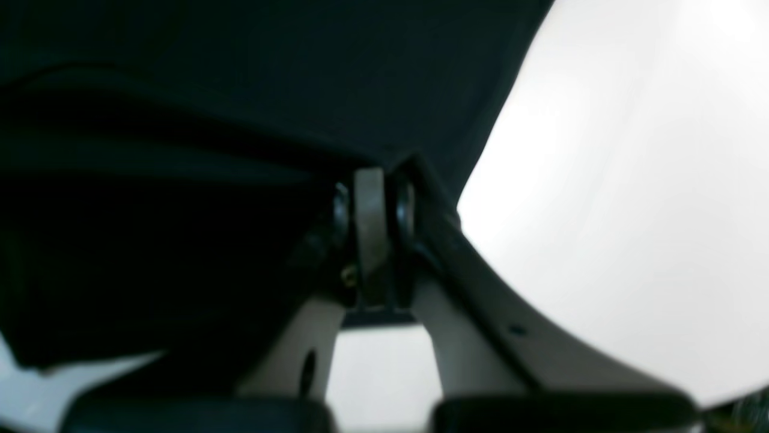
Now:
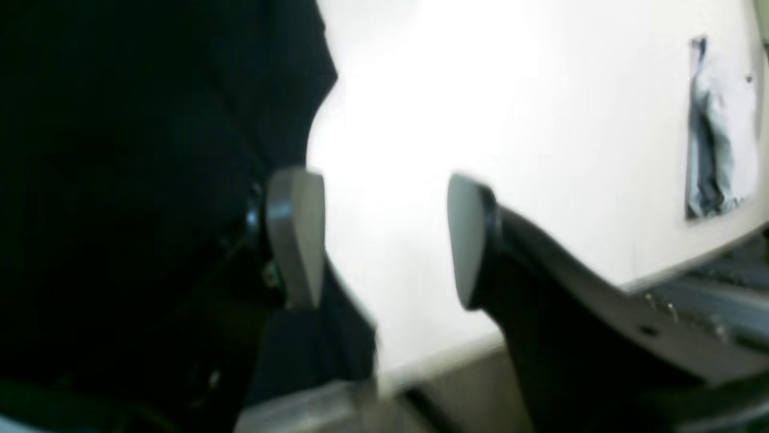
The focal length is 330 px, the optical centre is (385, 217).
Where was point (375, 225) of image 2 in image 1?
[576, 251]
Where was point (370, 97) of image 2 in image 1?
[588, 131]
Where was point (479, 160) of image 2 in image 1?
[680, 206]
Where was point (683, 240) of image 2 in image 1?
out of view
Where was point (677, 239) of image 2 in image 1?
out of view
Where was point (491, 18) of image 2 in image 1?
[701, 73]
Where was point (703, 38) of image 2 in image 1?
out of view
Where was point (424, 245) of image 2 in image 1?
[618, 281]
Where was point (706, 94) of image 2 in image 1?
out of view
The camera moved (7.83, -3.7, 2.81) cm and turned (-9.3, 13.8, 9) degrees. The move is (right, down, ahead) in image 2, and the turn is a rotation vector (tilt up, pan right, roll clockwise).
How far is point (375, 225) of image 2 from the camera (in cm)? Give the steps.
Match in image 1: (576, 251)
Lens distortion: small
With the camera's turn undone = (576, 251) rotated by (9.3, -13.8, -9) degrees = (480, 175)
Shift in x = 480 - 375 = 105 px
Pixels from centre = 480 - 385 = 95 px
Depth = (focal length × move right - pixels from centre × move ahead) / shift = (330 × 7.83 - 95 × 2.81) / 105 = (2583.9 - 266.95) / 105 = 2316.95 / 105 = 22.1 cm
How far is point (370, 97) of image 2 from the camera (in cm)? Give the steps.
Match in image 1: (588, 131)
Lens distortion: small
With the camera's turn undone = (588, 131) rotated by (9.3, -13.8, -9) degrees = (481, 59)
Shift in x = 481 - 370 = 111 px
Pixels from centre = 481 - 385 = 96 px
Depth = (focal length × move right - pixels from centre × move ahead) / shift = (330 × 7.83 - 96 × 2.81) / 111 = (2583.9 - 269.76) / 111 = 2314.14 / 111 = 20.8 cm
